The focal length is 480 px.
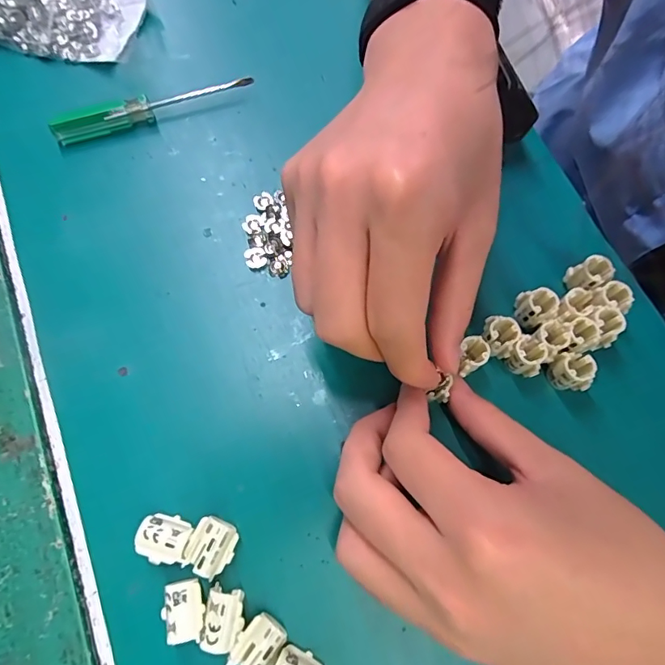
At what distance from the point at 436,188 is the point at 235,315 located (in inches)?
5.22

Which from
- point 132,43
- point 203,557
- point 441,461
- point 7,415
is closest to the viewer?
point 441,461

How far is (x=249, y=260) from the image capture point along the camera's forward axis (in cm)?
25.7

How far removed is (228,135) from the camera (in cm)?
28.5

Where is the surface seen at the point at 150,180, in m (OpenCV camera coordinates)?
(-0.105, -0.088, 0.275)

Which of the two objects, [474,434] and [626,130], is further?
[626,130]

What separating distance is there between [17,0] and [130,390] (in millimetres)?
259

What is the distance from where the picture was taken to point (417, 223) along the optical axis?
15.7cm

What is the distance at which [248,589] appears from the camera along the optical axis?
0.212m

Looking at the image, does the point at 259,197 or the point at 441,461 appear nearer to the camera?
the point at 441,461

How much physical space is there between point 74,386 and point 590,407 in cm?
25.9

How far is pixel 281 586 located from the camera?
215 millimetres

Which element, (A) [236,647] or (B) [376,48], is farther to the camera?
(B) [376,48]

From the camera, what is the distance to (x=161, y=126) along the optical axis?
0.953 feet

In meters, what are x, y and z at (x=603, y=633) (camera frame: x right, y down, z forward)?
(0.089, 0.098, 0.156)

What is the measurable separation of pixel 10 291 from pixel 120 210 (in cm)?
7.1

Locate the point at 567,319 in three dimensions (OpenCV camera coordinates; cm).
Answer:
(11.5, -0.7, 23.3)

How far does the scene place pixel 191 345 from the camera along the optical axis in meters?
0.245

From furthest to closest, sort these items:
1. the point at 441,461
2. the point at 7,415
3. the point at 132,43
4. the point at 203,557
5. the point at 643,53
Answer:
the point at 132,43
the point at 643,53
the point at 7,415
the point at 203,557
the point at 441,461

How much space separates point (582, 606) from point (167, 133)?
309 millimetres

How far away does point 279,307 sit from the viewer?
9.93 inches

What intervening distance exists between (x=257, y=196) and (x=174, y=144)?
66mm

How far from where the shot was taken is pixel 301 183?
0.182 m
